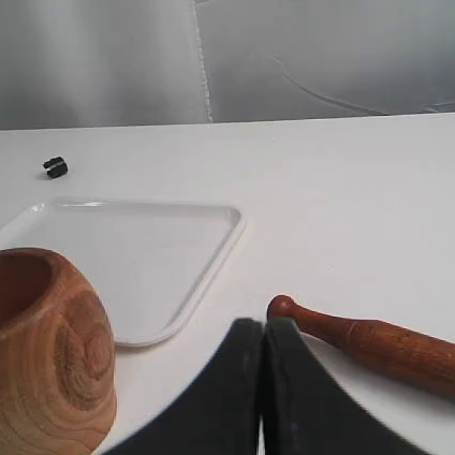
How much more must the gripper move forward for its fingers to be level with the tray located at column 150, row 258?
35.4 cm
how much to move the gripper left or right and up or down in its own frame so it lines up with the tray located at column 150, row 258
9.5 cm left, 11.7 cm down
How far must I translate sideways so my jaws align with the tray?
9.5 cm left
